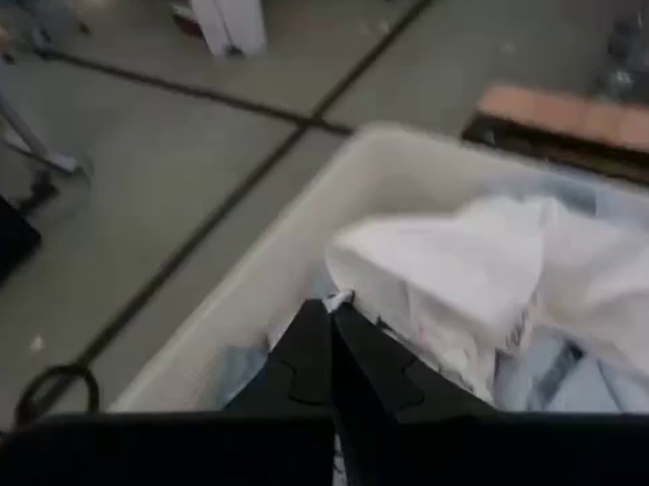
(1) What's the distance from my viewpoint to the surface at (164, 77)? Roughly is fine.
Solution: 285cm.
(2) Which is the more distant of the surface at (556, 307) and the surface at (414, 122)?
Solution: I'd go with the surface at (414, 122).
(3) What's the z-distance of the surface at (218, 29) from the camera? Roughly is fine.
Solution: Estimated at 268cm.
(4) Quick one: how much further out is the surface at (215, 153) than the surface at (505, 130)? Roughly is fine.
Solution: It's 159cm deeper.
